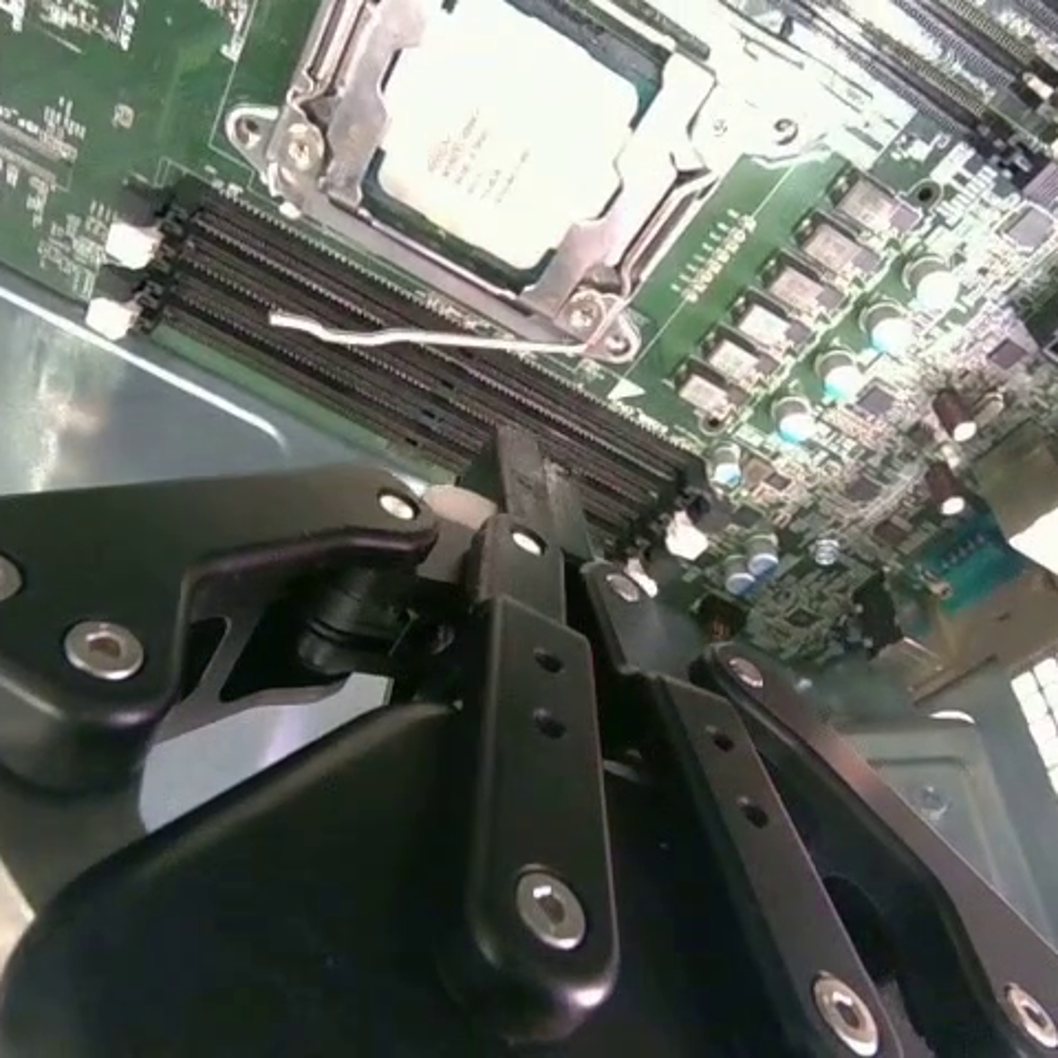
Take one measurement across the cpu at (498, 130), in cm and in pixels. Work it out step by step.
Physical span ≈ 4.9 cm
Opposite edges: (400, 64), (605, 201)
Apparent span = √((605 - 400)² + (201 - 64)²) = 247 px
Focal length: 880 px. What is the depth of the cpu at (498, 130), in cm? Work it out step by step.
Depth = focal length · physical span / apparent span = 880 · 4.9 / 247 = 17.5 cm
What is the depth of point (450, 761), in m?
0.080
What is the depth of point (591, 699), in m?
0.089
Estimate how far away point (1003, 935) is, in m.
0.086
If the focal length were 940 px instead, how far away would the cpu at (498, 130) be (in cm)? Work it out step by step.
Depth = focal length · physical span / apparent span = 940 · 4.9 / 247 = 18.6 cm
